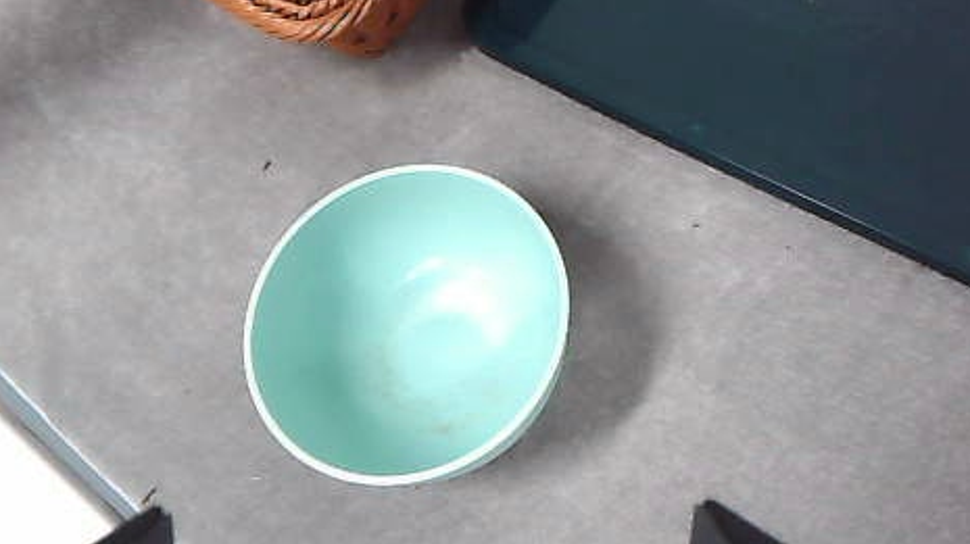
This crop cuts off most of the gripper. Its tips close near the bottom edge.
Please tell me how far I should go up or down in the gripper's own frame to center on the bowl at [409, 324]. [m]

0.07 m down.

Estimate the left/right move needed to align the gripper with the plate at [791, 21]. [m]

0.15 m right.

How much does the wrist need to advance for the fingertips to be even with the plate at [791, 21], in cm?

Roughly 29 cm.

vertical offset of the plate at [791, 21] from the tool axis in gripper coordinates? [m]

0.04 m up.

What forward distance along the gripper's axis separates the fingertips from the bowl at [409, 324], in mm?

Roughly 253 mm.

